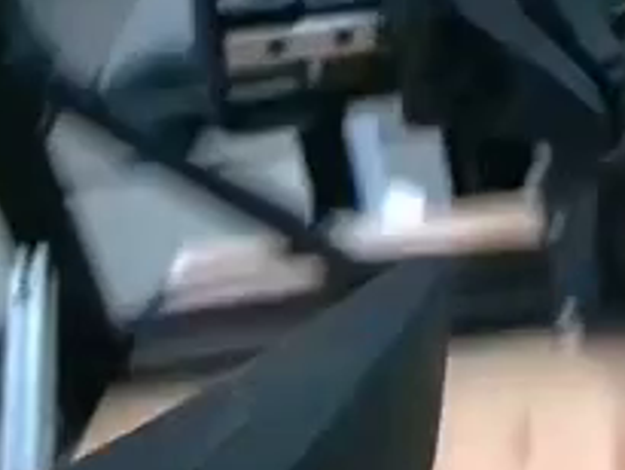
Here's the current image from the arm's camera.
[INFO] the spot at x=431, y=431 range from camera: 3.9 in
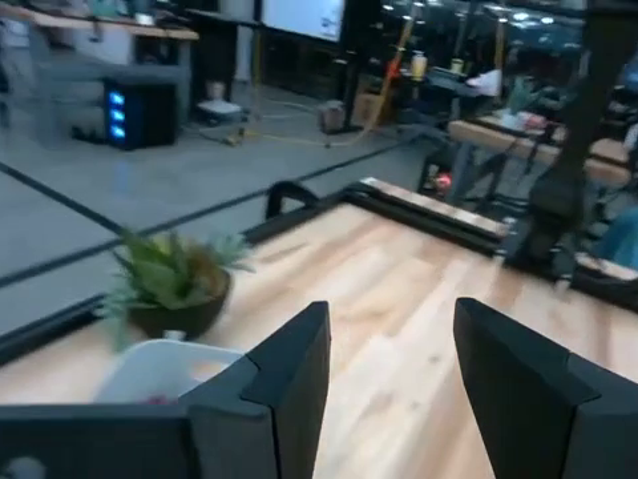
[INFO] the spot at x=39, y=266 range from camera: 74.4 in
